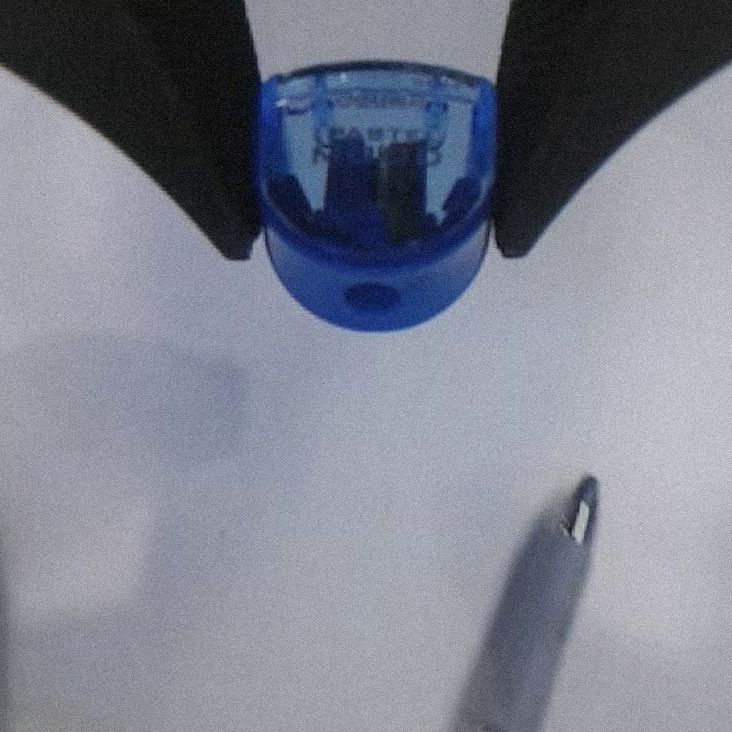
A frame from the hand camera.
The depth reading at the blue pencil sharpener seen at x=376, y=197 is 10.3cm.
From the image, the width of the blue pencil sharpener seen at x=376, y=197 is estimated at 3.2cm.
